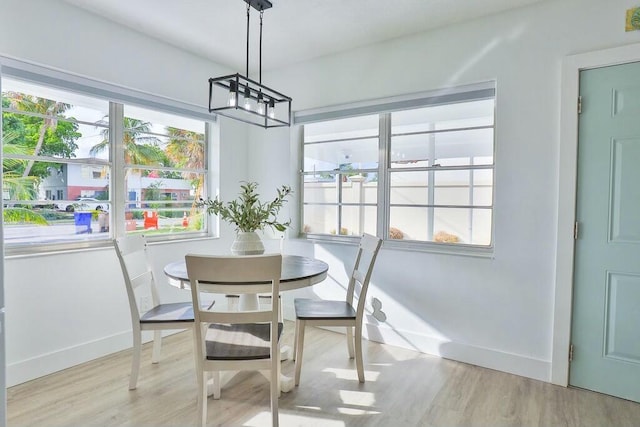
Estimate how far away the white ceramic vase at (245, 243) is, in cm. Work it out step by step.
Edges: (231, 248), (264, 248)
Real span ≈ 23.2 cm
Span in the image = 264 − 231 = 33 px
Focal length ≈ 370 px
Distance from the camera = focal length × real span / span in the image = 370 × 23.2 / 33 = 260.1 cm
